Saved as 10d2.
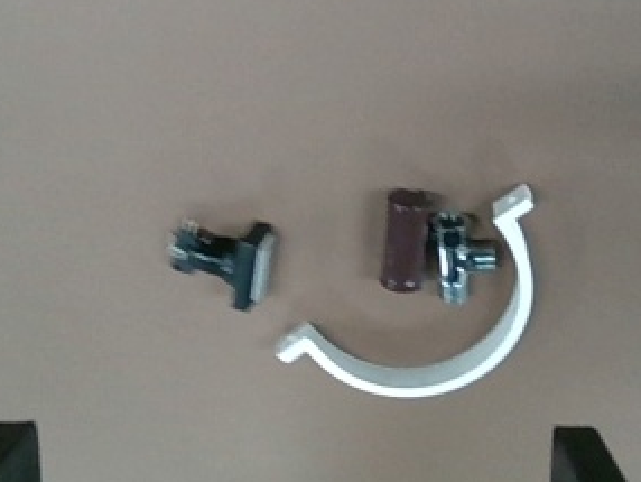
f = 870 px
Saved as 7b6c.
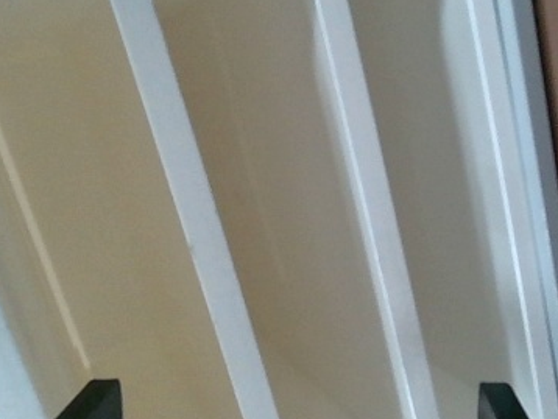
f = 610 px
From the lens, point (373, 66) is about 31.8 centimetres away.
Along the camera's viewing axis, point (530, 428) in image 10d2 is 62.7 centimetres out.
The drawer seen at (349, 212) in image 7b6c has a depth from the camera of 24.2 centimetres.
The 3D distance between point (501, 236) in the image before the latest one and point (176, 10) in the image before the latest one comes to 24.9 centimetres.
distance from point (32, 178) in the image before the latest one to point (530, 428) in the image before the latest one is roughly 38.2 centimetres
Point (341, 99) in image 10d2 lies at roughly 52.9 centimetres from the camera.
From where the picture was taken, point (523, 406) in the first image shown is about 61.9 centimetres away.
